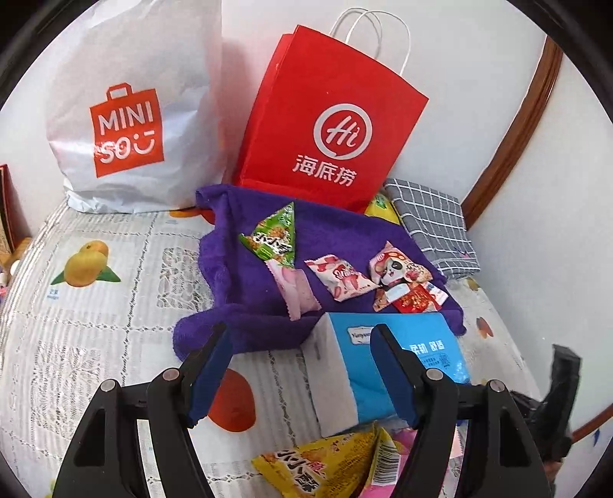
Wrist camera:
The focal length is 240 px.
> What depth does the camera see the surface at [320, 151] at? (in mm) Just the number.
294
> I want to know how far the surface at [405, 148] is from the camera. (in mm) Just the number.
436
> What's the camera depth reading for the surface at [185, 391]? (in mm) Just the number.
64
> Tell me how far into the scene the surface at [476, 174] sits, measured from the camera. (in mm) Just the number.
543
> Along the viewing direction, how far away is the surface at [191, 172]? (in mm) Just the number.
241
> The surface at [296, 278] vs the surface at [465, 113], which is nearer the lens?
surface at [296, 278]
